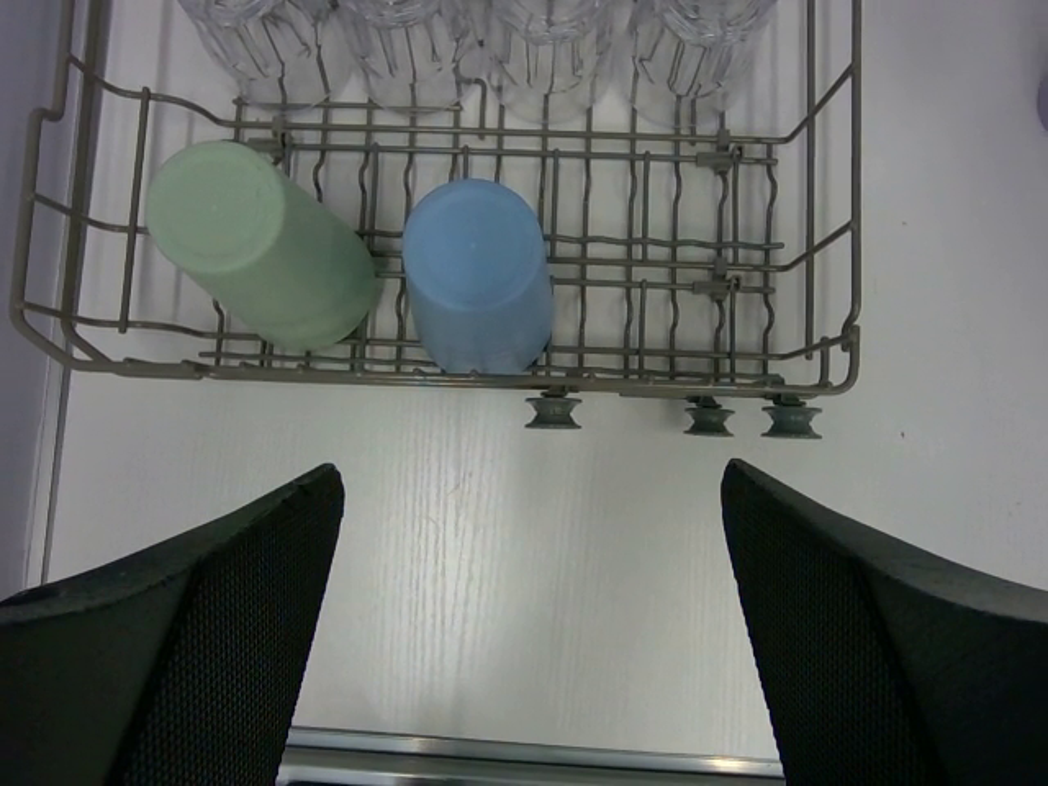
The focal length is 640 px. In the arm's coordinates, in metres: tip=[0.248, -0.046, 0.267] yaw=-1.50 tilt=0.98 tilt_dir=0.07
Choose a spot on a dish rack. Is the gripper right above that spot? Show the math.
Dish rack: pixel (704, 244)
Spot straight below the gripper: (534, 468)
Offset right in the picture ~ 0.109 m
Offset up in the picture ~ 0.140 m
Picture right, in the arm's axes = (cos(yaw), sin(yaw)) = (cos(-1.50), sin(-1.50)) = (0.071, -0.997)
Picture up, in the arm's axes = (-sin(yaw), cos(yaw)) = (0.997, 0.071)
Move = offset right * picture right + offset up * picture up = 0.109 * (0.071, -0.997) + 0.140 * (0.997, 0.071) = (0.147, -0.099) m
Target = tip + move = (0.248, -0.046) + (0.147, -0.099) = (0.395, -0.145) m
Length of the move = sqrt(0.147**2 + (-0.099)**2) = 0.177 m
Lined up (within 0.02 m)? 0.177 >= 0.02, so no
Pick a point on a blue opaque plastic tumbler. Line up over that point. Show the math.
Blue opaque plastic tumbler: pixel (475, 246)
Spot straight below the gripper: (534, 468)
Offset right in the picture ~ -0.022 m
Offset up in the picture ~ 0.095 m
Picture right, in the arm's axes = (cos(yaw), sin(yaw)) = (cos(-1.50), sin(-1.50)) = (0.071, -0.997)
Picture up, in the arm's axes = (-sin(yaw), cos(yaw)) = (0.997, 0.071)
Move = offset right * picture right + offset up * picture up = -0.022 * (0.071, -0.997) + 0.095 * (0.997, 0.071) = (0.093, 0.029) m
Target = tip + move = (0.248, -0.046) + (0.093, 0.029) = (0.341, -0.017) m
Length of the move = sqrt(0.093**2 + 0.029**2) = 0.097 m
Lined up to begin with (within 0.02 m)? 0.097 >= 0.02, so no
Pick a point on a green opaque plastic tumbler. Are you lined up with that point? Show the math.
Green opaque plastic tumbler: pixel (282, 262)
Spot straight below the gripper: (534, 468)
Offset right in the picture ~ -0.112 m
Offset up in the picture ~ 0.094 m
Picture right, in the arm's axes = (cos(yaw), sin(yaw)) = (cos(-1.50), sin(-1.50)) = (0.071, -0.997)
Picture up, in the arm's axes = (-sin(yaw), cos(yaw)) = (0.997, 0.071)
Move = offset right * picture right + offset up * picture up = -0.112 * (0.071, -0.997) + 0.094 * (0.997, 0.071) = (0.086, 0.118) m
Target = tip + move = (0.248, -0.046) + (0.086, 0.118) = (0.334, 0.072) m
Length of the move = sqrt(0.086**2 + 0.118**2) = 0.146 m
Lined up (within 0.02 m)? 0.146 >= 0.02, so no
